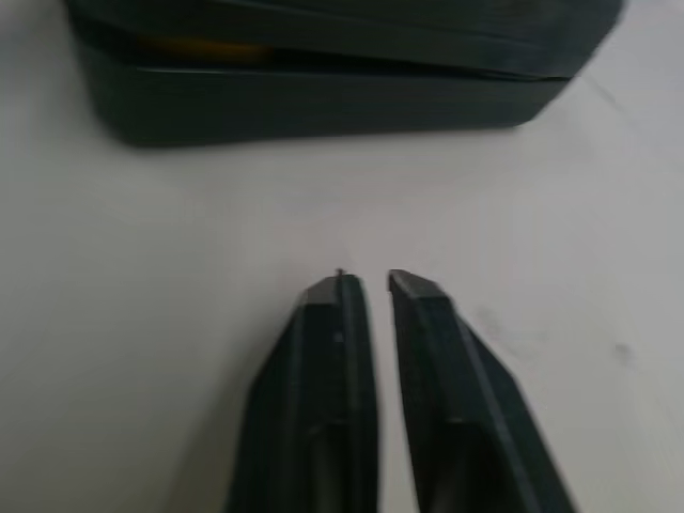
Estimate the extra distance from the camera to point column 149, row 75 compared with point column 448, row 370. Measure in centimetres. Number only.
2.7

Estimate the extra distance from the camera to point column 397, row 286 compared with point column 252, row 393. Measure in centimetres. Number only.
2.1

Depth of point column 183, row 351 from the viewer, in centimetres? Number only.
8.7

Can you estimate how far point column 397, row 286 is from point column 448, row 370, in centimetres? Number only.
2.5

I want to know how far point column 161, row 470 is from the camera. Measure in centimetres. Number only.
7.5

